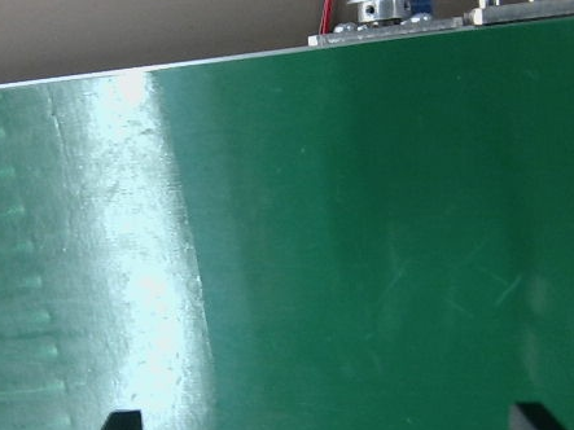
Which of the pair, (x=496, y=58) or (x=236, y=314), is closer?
(x=496, y=58)

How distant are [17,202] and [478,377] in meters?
0.179

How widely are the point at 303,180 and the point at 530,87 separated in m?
0.077

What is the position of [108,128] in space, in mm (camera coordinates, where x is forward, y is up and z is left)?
(210, 30, 63)

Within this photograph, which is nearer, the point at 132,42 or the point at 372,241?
the point at 372,241

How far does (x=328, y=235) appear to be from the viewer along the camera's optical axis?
207 millimetres

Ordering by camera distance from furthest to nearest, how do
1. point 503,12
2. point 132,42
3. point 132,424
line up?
point 132,42 → point 503,12 → point 132,424

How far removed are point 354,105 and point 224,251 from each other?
6.9 cm

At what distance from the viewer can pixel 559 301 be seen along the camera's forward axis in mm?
200

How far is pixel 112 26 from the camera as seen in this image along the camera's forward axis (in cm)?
27.0

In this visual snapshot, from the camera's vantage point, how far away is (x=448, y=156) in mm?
193

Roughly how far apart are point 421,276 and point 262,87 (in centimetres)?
8.3

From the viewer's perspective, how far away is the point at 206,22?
26.3cm

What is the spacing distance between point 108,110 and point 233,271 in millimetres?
72

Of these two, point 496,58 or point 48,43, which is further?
point 48,43

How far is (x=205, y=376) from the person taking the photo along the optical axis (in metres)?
0.228

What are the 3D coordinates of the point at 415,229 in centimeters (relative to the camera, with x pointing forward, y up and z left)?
(20.1, -0.5, -4.3)

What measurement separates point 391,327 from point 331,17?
0.132 meters

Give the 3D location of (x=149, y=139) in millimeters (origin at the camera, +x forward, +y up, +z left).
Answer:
(209, 27, 48)

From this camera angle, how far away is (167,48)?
0.268 meters

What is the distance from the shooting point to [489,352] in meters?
0.208

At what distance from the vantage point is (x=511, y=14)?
18.2 cm

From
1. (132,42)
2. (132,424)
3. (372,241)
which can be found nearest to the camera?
(132,424)
